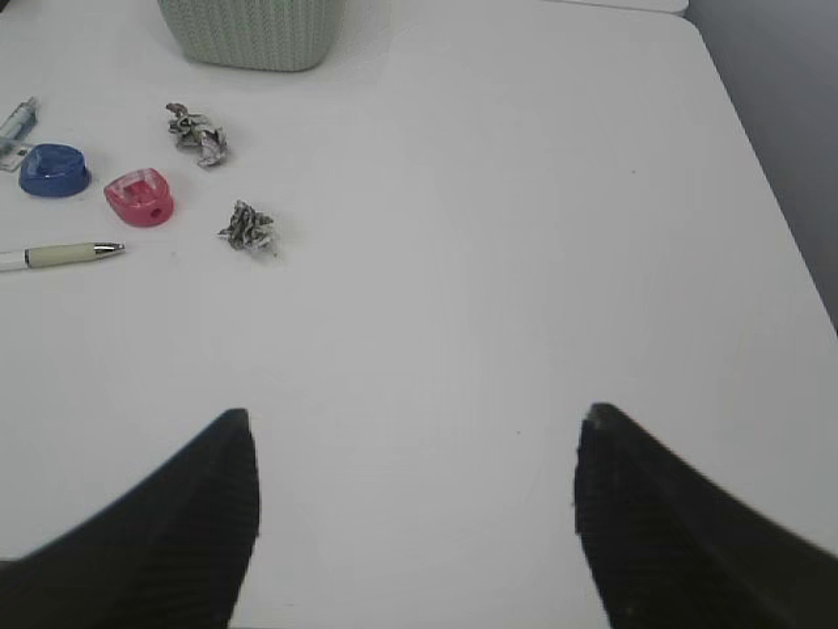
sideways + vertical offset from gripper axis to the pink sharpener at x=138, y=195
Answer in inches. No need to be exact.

7 left, 2 down

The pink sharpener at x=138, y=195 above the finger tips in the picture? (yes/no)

yes

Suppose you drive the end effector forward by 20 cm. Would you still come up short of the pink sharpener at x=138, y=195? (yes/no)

yes

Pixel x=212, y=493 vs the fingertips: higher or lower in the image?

lower

